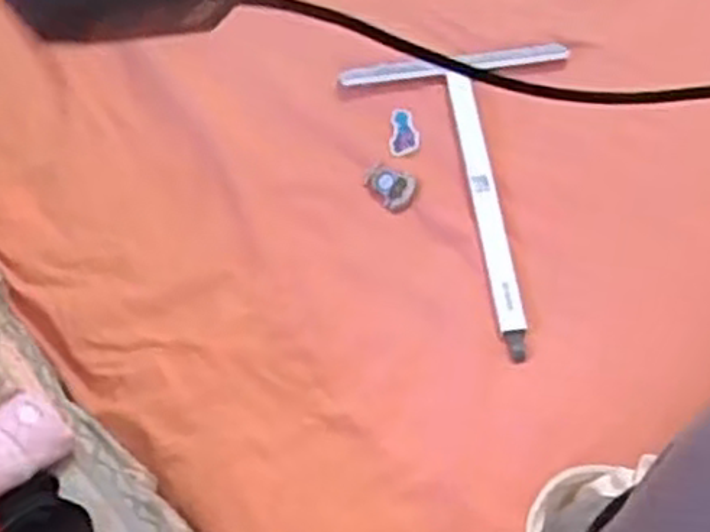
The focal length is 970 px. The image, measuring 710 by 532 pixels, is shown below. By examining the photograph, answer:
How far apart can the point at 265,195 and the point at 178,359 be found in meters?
0.232

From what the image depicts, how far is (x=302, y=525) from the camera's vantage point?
2.894 feet

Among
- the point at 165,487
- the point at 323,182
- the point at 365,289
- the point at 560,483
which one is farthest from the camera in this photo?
the point at 323,182

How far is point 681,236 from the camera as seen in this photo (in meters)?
0.972

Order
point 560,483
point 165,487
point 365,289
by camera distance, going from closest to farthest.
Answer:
point 560,483
point 165,487
point 365,289

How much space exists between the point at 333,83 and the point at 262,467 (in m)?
0.488

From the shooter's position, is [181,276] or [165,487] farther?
[181,276]

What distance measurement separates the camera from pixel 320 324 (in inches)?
39.23

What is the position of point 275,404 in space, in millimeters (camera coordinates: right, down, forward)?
(-78, 136, 959)

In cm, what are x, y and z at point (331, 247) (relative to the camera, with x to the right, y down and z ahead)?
(-2.5, -2.0, 105.4)

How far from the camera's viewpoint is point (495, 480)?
35.33 inches

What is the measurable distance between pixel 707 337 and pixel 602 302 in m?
0.105

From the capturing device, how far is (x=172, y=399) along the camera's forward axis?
961 mm

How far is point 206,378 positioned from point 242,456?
95mm

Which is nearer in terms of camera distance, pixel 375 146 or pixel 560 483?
pixel 560 483

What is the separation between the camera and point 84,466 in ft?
2.489

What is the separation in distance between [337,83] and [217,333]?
35.7cm

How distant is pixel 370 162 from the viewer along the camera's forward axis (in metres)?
1.117

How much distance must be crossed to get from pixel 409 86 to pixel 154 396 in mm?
472

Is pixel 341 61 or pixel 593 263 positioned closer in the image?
pixel 593 263

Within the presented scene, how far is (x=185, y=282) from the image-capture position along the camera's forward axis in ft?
3.409

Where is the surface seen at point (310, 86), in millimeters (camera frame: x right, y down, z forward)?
(-54, -218, 1182)

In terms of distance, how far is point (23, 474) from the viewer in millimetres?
721
